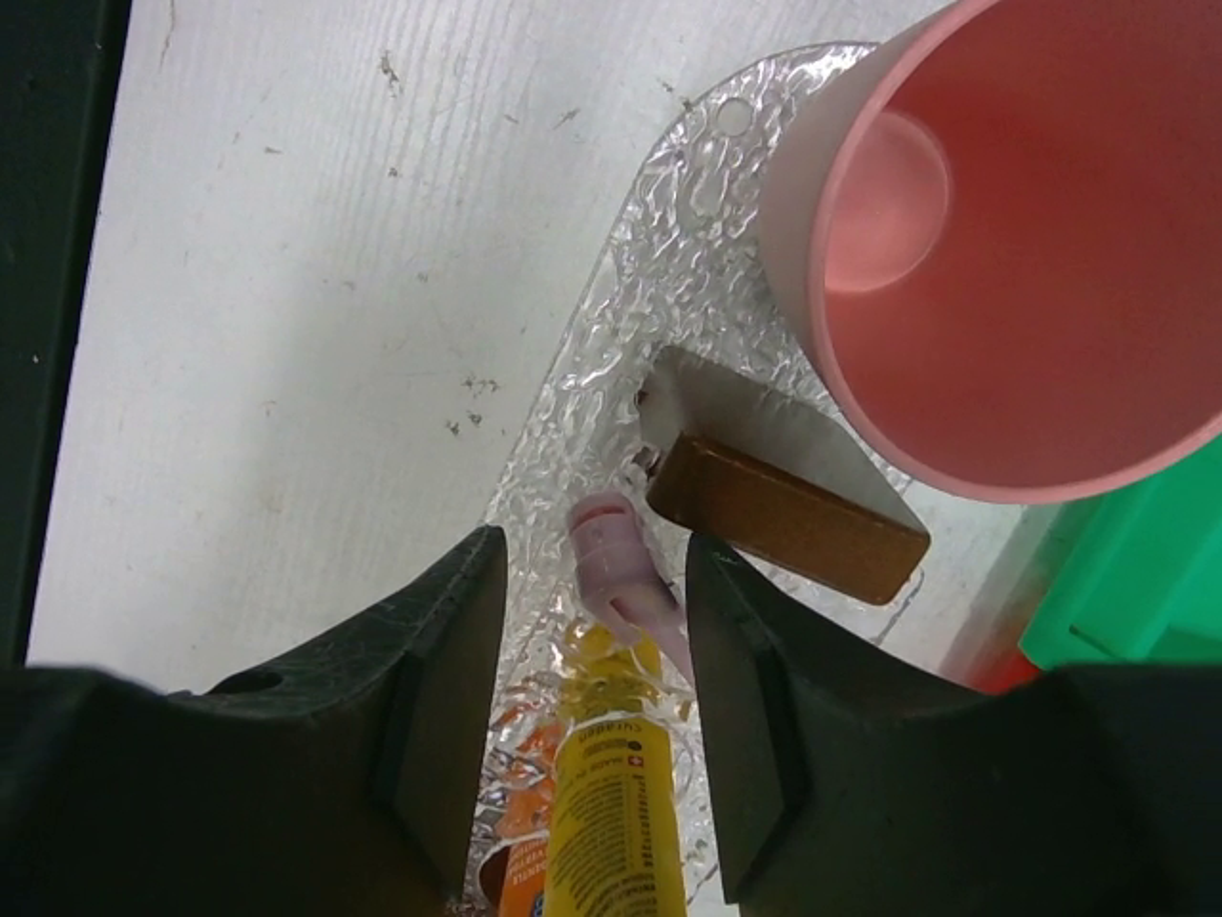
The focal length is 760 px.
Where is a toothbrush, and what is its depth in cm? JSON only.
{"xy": [621, 570], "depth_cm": 14.2}
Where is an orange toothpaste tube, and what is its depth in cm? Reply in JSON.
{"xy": [518, 868], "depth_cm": 20.5}
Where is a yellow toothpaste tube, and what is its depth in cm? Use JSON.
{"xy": [613, 822], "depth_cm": 16.0}
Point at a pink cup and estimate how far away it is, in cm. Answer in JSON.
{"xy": [993, 249], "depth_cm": 18.4}
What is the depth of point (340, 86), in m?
0.199
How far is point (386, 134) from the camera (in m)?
0.203
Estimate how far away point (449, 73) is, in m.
0.197
